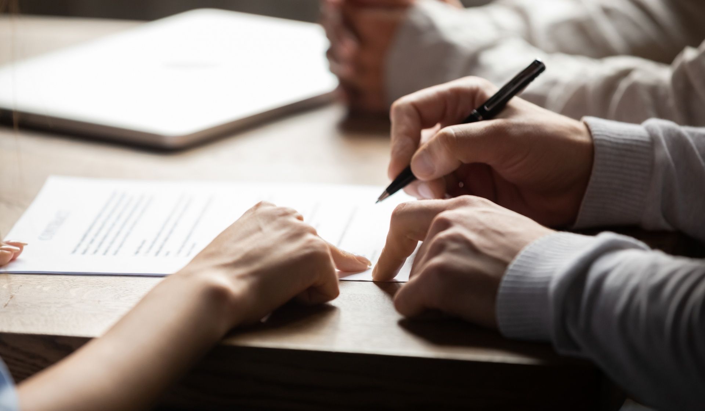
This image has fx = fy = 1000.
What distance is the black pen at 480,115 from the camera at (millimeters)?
Approx. 649 millimeters
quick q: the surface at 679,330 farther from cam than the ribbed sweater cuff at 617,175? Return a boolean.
False
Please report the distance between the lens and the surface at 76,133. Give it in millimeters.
Approx. 807 millimeters
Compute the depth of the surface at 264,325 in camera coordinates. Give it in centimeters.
Approx. 52.9 centimeters
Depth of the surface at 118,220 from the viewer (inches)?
Approx. 25.4 inches
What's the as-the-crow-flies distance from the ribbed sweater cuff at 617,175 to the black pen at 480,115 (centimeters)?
Approx. 9.4 centimeters
